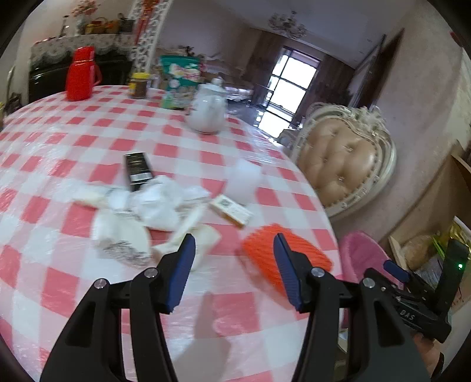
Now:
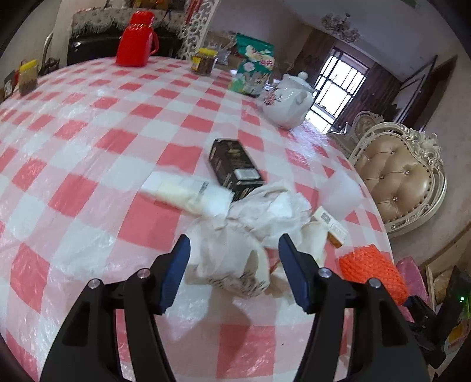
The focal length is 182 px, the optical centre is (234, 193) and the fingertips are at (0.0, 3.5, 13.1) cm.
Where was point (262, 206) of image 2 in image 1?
[138, 196]
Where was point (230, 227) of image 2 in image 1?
[114, 214]
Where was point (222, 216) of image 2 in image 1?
[120, 209]
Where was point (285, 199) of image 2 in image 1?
[154, 188]
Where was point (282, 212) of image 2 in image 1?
[148, 197]
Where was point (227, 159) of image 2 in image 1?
[129, 168]
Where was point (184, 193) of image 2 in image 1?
[96, 197]
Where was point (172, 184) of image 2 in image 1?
[91, 192]
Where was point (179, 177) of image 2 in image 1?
[97, 187]
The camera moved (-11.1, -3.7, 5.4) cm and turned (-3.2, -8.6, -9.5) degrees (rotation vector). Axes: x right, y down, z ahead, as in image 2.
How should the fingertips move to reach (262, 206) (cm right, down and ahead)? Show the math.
In image 1: (138, 196)
Lens distortion: too large to triangulate
Depth by eye ≈ 16.4 cm
Right of the camera = (x − centre x) × depth / focal length = (262 − 234) × 16.4 / 182 = 2.5 cm
Down from the camera = (y − centre y) × depth / focal length = (206 − 193) × 16.4 / 182 = 1.2 cm
From the fingertips = (right, down, depth) − fingertips = (2.5, 1.2, 16.4) − (0.0, 3.5, 13.1) = (2.5, -2.3, 3.3) cm
Would closing now pinch that exact spot? no
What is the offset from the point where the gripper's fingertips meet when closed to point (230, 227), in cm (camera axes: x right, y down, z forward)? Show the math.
In image 1: (114, 214)
Lens distortion: too large to triangulate
Depth by eye ≈ 13.8 cm
Right of the camera ≈ -0.4 cm
Down from the camera ≈ 2.7 cm
From the fingertips = (right, down, depth) − fingertips = (-0.4, 2.7, 13.8) − (0.0, 3.5, 13.1) = (-0.4, -0.8, 0.7) cm
Would closing now pinch that exact spot? maybe
